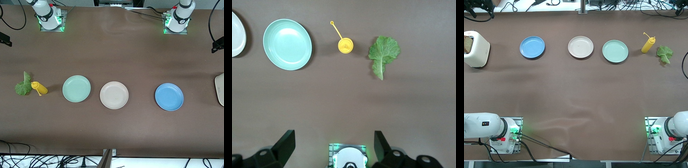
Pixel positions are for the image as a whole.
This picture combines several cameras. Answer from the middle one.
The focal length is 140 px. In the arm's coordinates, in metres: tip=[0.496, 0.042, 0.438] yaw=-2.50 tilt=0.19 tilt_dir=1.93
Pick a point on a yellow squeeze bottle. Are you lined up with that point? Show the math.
Yellow squeeze bottle: at (345, 45)
Spot straight below the gripper: (346, 68)
Offset right in the image ≈ 0.003 m
Offset up in the image ≈ 0.098 m
Image right, in the arm's axes = (cos(yaw), sin(yaw)) = (cos(-2.50), sin(-2.50)) = (-0.801, -0.598)
Image up, in the arm's axes = (-sin(yaw), cos(yaw)) = (0.598, -0.801)
Move = offset right * image right + offset up * image up = 0.003 * (-0.801, -0.598) + 0.098 * (0.598, -0.801) = (0.056, -0.080) m
New position = tip + move = (0.496, 0.042) + (0.056, -0.080) = (0.552, -0.038) m
Length of the move = sqrt(0.056^2 + (-0.080)^2) = 0.098 m
Lined up (within 0.02 m)? 0.098 >= 0.02, so no
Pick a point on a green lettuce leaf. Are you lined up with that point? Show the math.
Green lettuce leaf: at (383, 54)
Spot straight below the gripper: (346, 68)
Offset right in the image ≈ 0.148 m
Offset up in the image ≈ 0.061 m
Image right, in the arm's axes = (cos(yaw), sin(yaw)) = (cos(-2.50), sin(-2.50)) = (-0.801, -0.598)
Image up, in the arm's axes = (-sin(yaw), cos(yaw)) = (0.598, -0.801)
Move = offset right * image right + offset up * image up = 0.148 * (-0.801, -0.598) + 0.061 * (0.598, -0.801) = (-0.082, -0.137) m
New position = tip + move = (0.496, 0.042) + (-0.082, -0.137) = (0.414, -0.095) m
Length of the move = sqrt((-0.082)^2 + (-0.137)^2) = 0.160 m
Lined up (within 0.02 m)? 0.160 >= 0.02, so no
